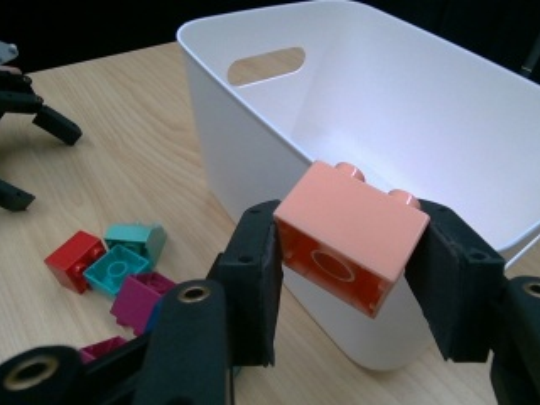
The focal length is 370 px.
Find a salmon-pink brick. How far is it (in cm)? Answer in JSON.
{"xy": [351, 232], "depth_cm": 8.5}
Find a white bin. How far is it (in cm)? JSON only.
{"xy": [431, 144], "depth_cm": 32.7}
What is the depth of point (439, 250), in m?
0.08
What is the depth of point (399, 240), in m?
0.08
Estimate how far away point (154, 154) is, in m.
0.38
